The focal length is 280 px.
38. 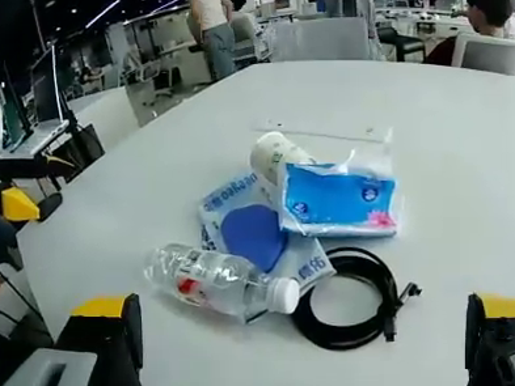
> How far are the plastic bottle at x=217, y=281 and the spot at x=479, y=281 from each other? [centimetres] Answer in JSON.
{"result_cm": 29.0}
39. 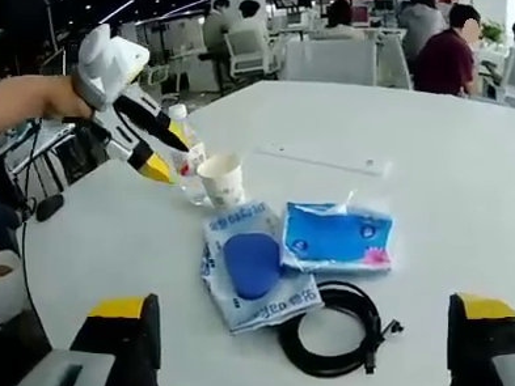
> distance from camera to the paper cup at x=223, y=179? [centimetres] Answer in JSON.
{"result_cm": 42.6}
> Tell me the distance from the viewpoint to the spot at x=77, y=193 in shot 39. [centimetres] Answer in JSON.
{"result_cm": 65.6}
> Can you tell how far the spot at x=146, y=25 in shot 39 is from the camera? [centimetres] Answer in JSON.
{"result_cm": 488.9}
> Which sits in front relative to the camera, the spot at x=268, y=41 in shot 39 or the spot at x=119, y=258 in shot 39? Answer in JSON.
{"result": "spot at x=119, y=258 in shot 39"}
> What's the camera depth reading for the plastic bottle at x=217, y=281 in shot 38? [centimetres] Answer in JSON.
{"result_cm": 26.6}
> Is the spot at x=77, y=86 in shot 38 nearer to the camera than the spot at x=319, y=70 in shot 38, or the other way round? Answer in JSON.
{"result": "spot at x=319, y=70 in shot 38"}
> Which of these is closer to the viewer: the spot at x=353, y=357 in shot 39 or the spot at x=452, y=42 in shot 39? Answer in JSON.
{"result": "spot at x=353, y=357 in shot 39"}
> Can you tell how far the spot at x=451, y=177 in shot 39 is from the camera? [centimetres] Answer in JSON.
{"result_cm": 43.5}
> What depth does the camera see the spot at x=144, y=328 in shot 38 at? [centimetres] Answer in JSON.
{"result_cm": 29.8}
